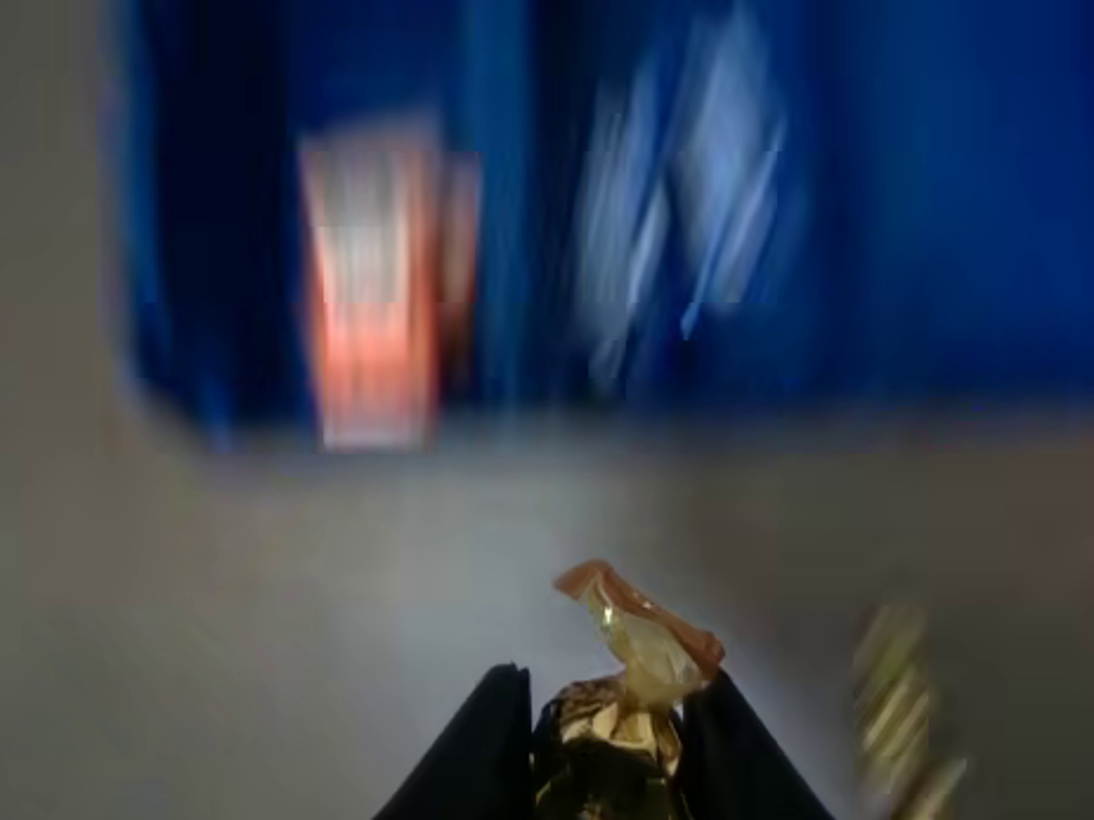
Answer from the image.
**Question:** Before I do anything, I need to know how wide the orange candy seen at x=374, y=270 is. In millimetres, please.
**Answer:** Looks like 37 millimetres.

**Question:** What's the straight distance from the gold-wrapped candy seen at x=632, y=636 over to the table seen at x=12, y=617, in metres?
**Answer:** Best guess: 0.261 metres.

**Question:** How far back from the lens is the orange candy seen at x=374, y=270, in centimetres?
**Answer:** 21.2 centimetres.

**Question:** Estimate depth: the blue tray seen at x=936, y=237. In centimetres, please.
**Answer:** Roughly 22.8 centimetres.

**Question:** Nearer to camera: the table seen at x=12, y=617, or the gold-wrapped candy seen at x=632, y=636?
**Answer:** The gold-wrapped candy.

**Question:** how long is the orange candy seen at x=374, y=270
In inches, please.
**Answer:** It comes to about 3.8 inches.

